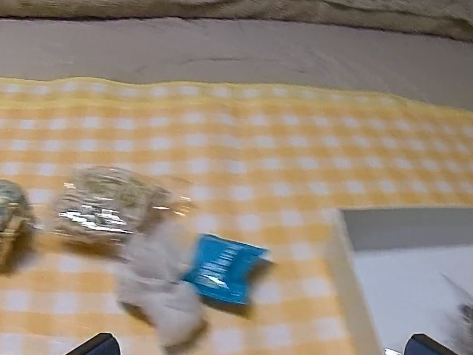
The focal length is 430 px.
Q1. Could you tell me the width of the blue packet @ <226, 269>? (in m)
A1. Probably around 0.049 m.

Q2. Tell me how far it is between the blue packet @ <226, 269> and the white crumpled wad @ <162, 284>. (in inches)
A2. About 2.1 in, straight-line.

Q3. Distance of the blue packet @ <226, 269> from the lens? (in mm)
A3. 320 mm.

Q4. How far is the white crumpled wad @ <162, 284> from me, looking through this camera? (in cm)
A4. It's about 28.4 cm away.

